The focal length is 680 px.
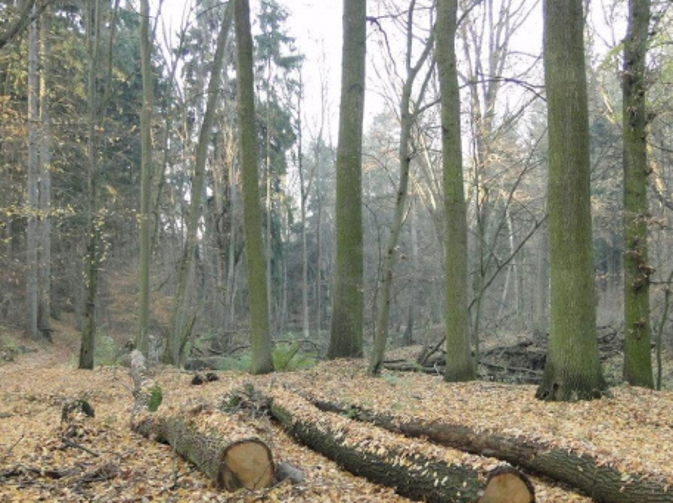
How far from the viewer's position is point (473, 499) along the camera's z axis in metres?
4.68

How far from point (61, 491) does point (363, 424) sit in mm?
3131

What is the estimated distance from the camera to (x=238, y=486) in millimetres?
5468

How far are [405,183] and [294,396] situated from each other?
12.7 ft

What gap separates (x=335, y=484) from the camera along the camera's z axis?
5.76 meters

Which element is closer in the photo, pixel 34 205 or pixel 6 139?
pixel 6 139

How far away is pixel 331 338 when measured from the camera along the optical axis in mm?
13884

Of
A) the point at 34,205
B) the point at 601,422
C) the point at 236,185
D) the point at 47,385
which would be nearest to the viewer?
the point at 601,422

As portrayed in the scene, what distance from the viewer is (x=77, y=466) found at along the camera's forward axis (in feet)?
19.8

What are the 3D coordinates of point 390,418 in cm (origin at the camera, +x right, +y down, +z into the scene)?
(57, 177, 726)

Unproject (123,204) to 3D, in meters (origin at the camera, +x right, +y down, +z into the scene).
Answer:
(-9.08, -2.01, 28.23)

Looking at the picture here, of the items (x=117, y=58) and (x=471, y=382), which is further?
(x=117, y=58)

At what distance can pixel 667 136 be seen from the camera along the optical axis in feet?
53.7

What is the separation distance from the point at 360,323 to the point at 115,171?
19.1 meters

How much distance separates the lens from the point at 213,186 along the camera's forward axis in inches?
1015

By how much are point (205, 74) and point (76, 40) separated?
4179 mm

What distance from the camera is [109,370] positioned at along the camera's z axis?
1548 centimetres

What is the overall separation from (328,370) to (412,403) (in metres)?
4.04

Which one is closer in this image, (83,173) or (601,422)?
(601,422)

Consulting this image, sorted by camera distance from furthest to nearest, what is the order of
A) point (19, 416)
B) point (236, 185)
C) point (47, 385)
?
point (236, 185) > point (47, 385) > point (19, 416)

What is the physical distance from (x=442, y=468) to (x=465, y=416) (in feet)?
7.40

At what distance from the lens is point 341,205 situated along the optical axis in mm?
13707

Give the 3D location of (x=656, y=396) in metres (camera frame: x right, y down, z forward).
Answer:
(4.00, 1.81, 8.78)
